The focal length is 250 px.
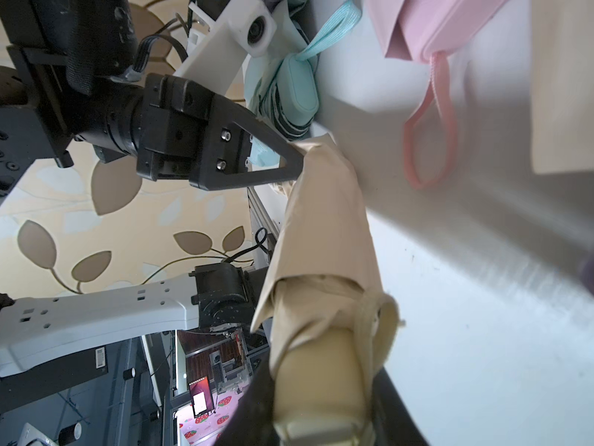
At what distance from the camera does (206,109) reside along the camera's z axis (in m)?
0.181

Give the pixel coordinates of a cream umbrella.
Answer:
(314,304)

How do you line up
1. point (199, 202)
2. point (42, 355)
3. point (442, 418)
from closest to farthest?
1. point (442, 418)
2. point (42, 355)
3. point (199, 202)

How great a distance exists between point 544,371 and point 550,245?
1.98 inches

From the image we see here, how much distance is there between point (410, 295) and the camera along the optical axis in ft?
0.501

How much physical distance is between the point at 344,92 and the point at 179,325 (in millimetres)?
377

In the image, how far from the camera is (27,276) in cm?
62.9

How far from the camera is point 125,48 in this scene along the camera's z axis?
20.1cm

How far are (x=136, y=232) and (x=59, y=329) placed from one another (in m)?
0.357

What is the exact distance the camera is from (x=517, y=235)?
8.9 centimetres

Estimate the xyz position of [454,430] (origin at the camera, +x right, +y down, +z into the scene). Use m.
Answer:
(0.095, 0.117, 0.143)

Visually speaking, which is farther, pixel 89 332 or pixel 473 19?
pixel 89 332

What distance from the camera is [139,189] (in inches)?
24.12

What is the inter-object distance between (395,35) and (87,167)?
2.155 feet

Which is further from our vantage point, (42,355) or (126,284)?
(126,284)

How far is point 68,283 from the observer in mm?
672

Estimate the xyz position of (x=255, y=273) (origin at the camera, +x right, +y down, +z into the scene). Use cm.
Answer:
(-6.9, 8.1, 44.1)

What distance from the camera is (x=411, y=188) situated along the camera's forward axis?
13.1 cm
